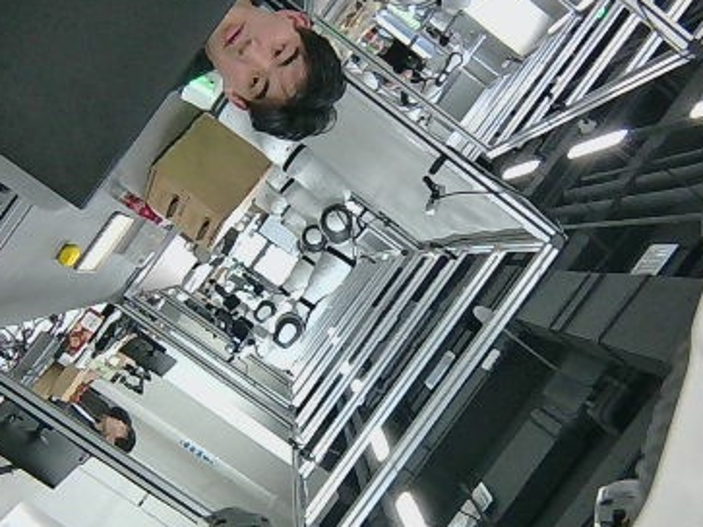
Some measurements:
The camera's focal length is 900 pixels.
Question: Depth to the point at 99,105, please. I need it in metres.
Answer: 0.829

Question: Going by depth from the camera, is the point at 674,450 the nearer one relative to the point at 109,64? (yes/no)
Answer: Yes

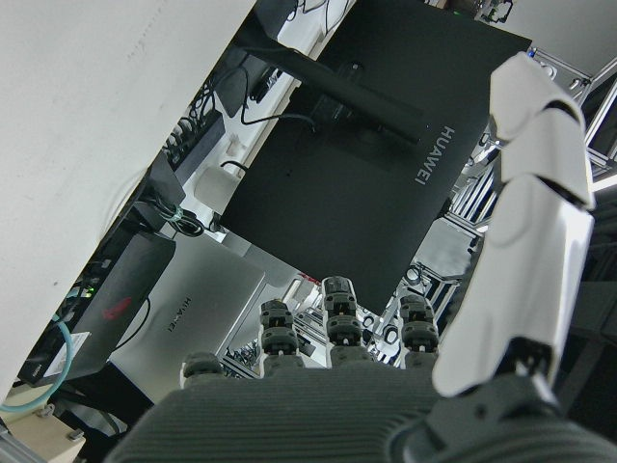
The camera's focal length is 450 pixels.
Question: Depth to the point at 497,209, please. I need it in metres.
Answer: 0.091

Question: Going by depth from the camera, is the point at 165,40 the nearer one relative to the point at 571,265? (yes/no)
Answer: No

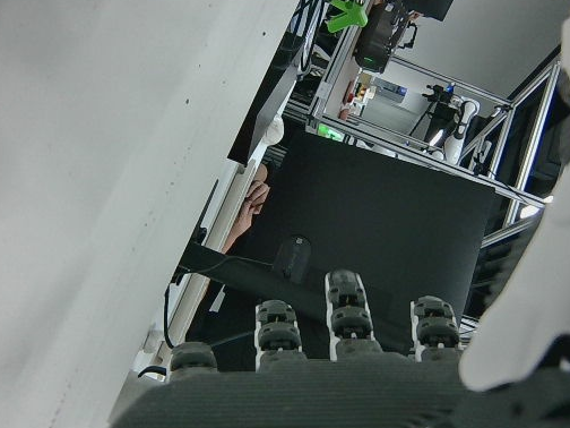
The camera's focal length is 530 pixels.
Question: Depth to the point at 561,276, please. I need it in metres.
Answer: 0.099

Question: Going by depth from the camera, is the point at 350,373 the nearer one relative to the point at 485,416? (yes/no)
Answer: No

